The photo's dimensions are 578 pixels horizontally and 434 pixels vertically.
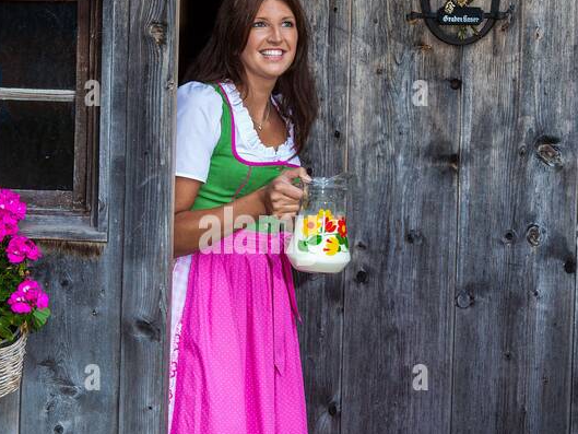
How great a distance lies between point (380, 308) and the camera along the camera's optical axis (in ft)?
13.0

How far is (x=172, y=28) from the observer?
138 inches

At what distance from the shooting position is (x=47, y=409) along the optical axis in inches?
140

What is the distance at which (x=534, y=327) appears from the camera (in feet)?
12.5

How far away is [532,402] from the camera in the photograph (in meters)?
3.80

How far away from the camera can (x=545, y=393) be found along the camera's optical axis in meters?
3.79

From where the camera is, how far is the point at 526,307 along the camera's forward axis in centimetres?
381

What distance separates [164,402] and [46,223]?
57 cm

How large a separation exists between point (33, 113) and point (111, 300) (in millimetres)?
562

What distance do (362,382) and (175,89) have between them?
1072mm

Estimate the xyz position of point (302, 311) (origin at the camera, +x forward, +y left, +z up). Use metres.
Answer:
(4.06, -0.04, -0.28)

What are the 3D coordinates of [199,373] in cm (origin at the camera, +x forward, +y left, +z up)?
(371, 25, -43)

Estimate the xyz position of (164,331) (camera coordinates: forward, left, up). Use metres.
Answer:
(3.53, 0.33, -0.30)

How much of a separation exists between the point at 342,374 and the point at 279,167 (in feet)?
2.21

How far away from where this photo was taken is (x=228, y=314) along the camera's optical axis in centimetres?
375

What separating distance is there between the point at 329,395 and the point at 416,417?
0.28 metres

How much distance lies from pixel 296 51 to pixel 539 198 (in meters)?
0.79

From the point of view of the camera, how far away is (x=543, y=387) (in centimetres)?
379
